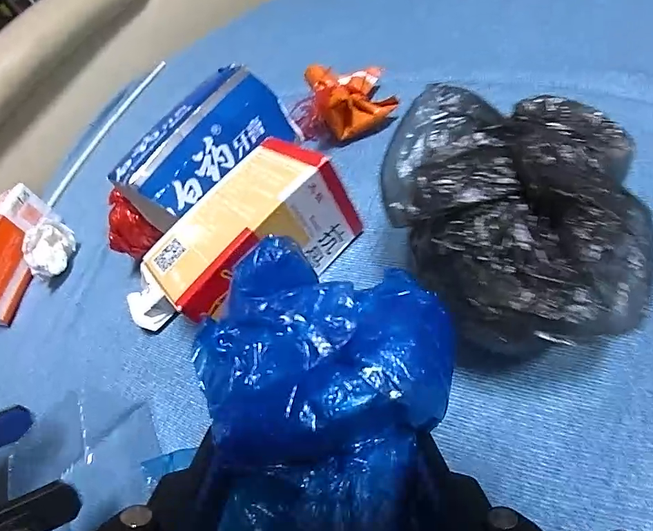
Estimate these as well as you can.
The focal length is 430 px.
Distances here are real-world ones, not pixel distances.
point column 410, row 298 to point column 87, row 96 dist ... 66.6 cm
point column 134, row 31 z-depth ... 58.9 cm
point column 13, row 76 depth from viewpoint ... 43.2 cm
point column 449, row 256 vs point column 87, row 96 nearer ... point column 449, row 256
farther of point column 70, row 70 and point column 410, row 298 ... point column 70, row 70
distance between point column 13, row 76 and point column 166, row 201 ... 50.3 cm
